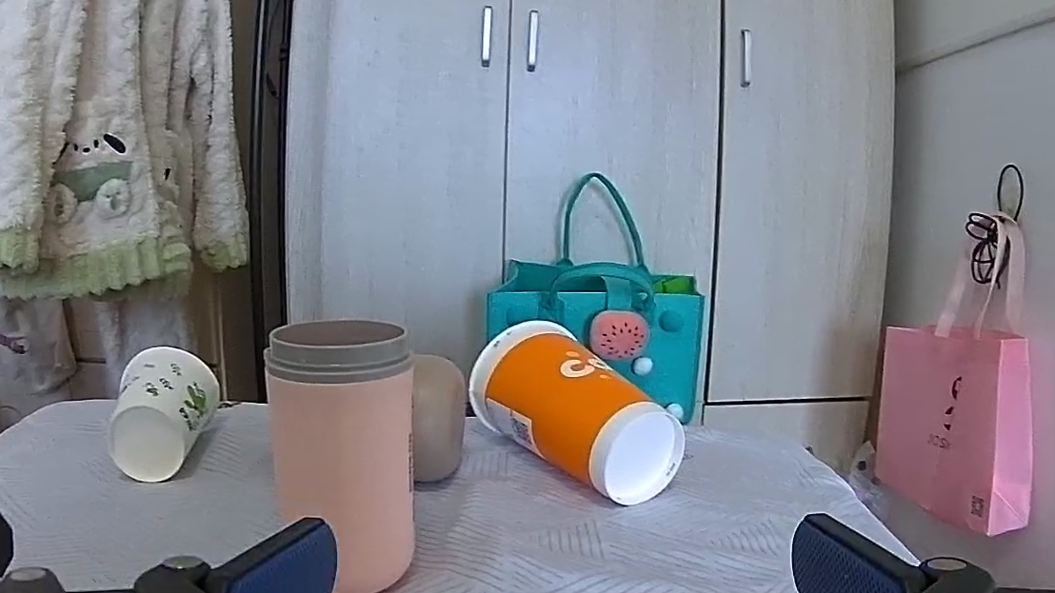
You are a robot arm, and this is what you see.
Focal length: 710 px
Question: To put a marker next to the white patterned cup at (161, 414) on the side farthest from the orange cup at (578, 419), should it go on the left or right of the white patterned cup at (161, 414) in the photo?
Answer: Left.

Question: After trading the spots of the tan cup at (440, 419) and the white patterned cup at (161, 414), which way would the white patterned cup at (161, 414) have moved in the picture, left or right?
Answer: Right.

